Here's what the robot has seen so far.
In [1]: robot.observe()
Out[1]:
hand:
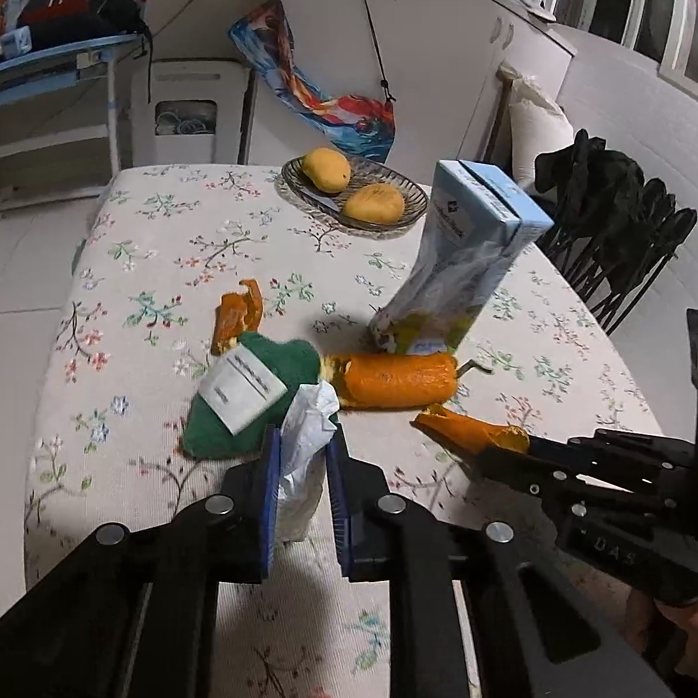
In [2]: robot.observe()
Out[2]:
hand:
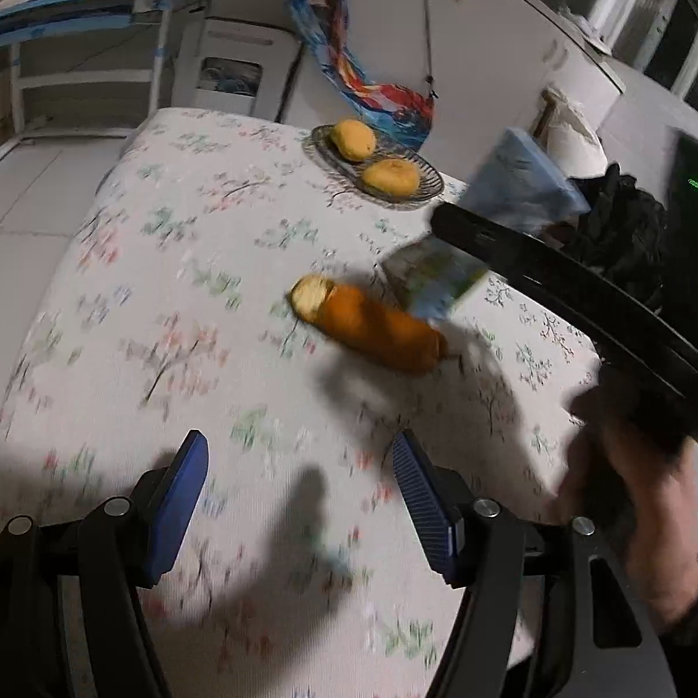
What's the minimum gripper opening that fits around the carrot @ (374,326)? ~3.4 cm
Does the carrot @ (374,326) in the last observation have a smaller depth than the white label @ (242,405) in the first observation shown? No
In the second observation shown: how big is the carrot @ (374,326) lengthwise ~9.7 cm
